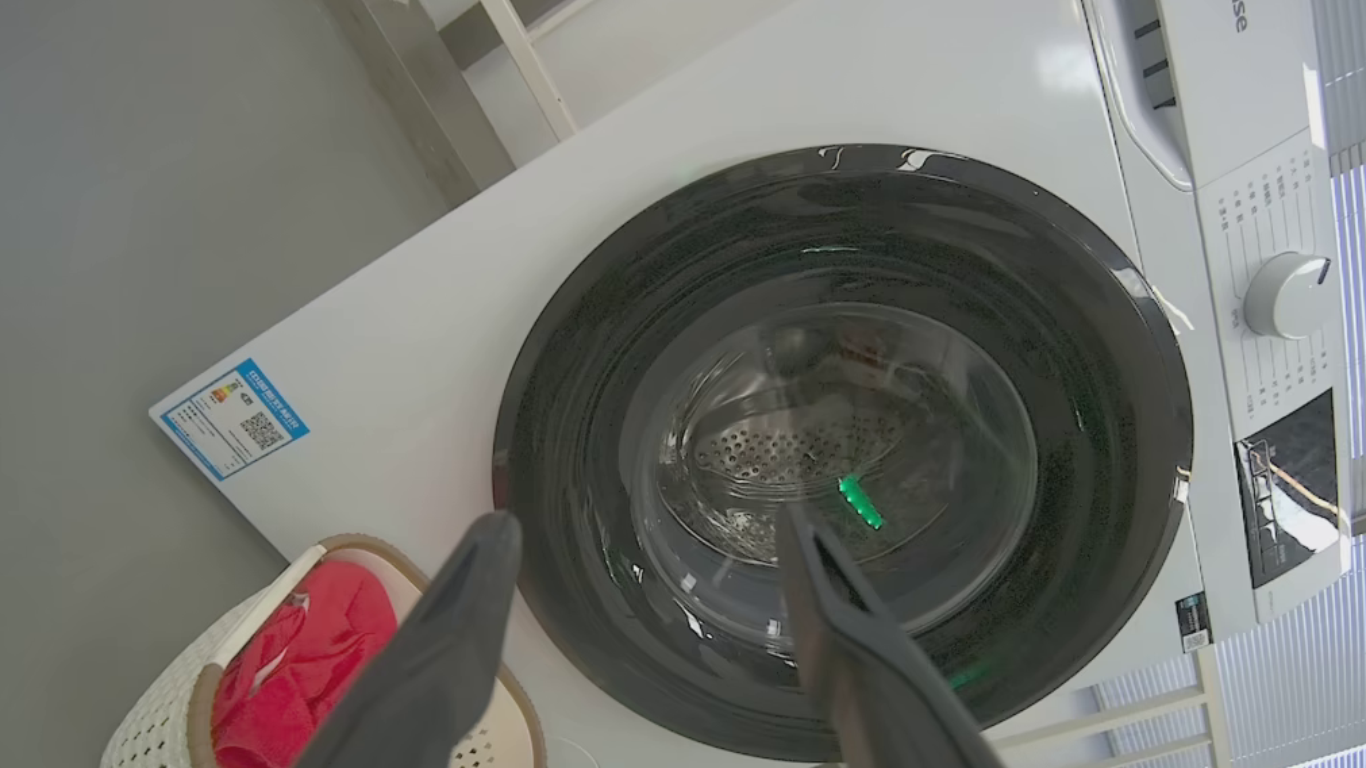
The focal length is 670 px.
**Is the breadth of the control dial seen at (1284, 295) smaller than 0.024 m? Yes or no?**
No

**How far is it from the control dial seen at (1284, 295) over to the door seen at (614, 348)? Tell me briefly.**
Close to 0.399 m.

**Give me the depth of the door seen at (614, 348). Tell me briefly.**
0.416 m.

